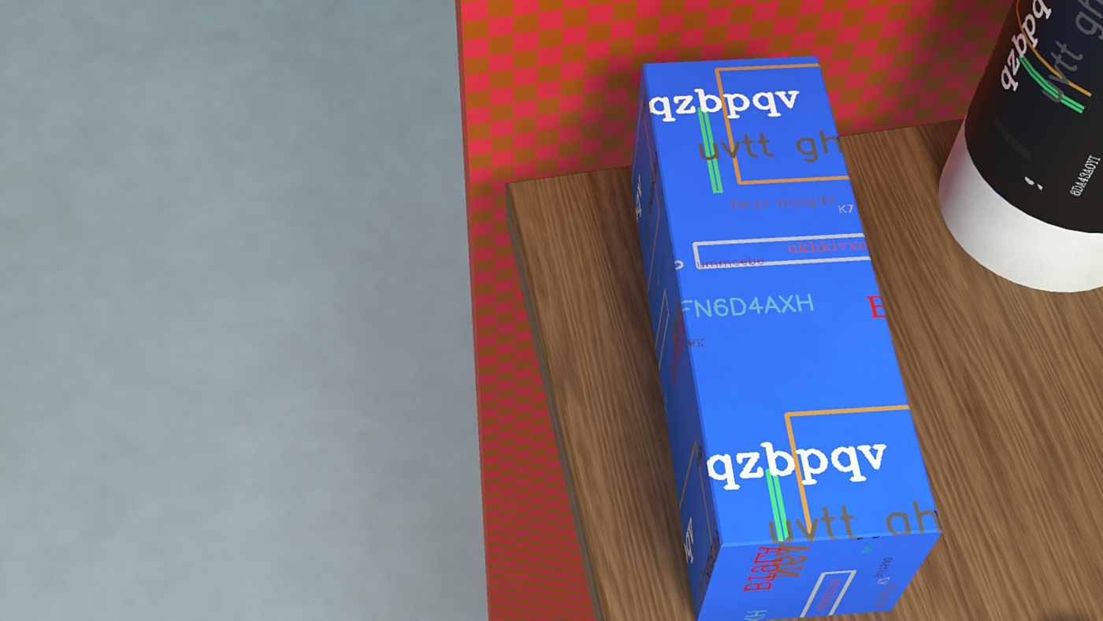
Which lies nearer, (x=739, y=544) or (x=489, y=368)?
(x=739, y=544)

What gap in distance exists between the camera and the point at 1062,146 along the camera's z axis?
478 millimetres

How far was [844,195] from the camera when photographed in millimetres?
478

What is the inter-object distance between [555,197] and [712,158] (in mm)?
95

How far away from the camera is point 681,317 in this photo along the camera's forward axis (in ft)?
1.483

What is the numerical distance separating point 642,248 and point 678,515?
118 mm

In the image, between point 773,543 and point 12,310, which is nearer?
point 773,543

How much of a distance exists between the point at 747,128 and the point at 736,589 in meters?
0.171

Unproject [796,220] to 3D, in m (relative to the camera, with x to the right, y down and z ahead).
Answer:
(0.087, -0.032, 0.471)

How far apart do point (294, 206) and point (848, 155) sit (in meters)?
1.092

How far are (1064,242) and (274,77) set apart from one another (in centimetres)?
132.9

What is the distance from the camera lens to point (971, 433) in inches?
19.81

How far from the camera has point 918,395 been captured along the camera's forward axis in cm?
51.2

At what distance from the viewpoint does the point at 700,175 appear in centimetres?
48.2

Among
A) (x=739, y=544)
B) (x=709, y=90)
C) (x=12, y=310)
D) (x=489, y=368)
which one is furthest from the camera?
(x=12, y=310)

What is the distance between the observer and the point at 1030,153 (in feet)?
1.610

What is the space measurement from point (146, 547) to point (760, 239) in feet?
3.375

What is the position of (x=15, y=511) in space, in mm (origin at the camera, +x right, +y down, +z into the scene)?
(-549, 205, 1354)

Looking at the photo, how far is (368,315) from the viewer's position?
1.494 meters

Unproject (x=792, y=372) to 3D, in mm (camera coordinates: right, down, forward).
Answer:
(80, 20, 436)

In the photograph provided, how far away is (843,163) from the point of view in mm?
486

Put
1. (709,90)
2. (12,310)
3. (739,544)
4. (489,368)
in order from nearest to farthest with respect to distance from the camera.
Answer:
1. (739,544)
2. (709,90)
3. (489,368)
4. (12,310)

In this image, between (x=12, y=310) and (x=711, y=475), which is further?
(x=12, y=310)
